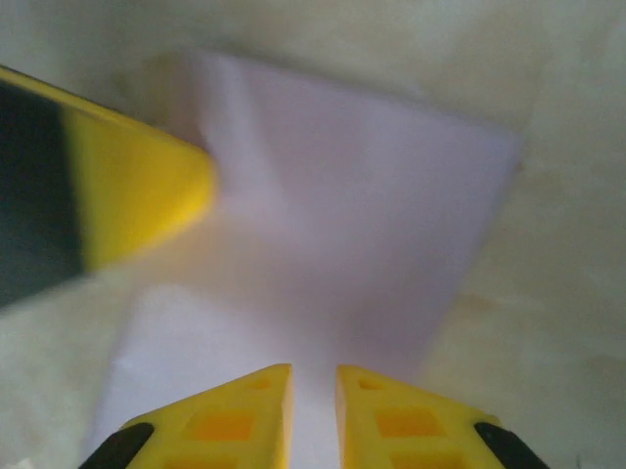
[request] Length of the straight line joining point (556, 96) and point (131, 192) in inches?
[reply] Somewhere around 3.6 inches.
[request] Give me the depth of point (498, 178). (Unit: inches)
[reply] It's 3.2 inches away.
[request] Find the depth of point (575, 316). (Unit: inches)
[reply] Approximately 3.0 inches.
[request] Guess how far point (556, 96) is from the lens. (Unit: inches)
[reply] Around 2.9 inches.
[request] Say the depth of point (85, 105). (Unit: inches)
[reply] Somewhere near 3.7 inches.
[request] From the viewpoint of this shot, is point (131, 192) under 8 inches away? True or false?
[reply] True.
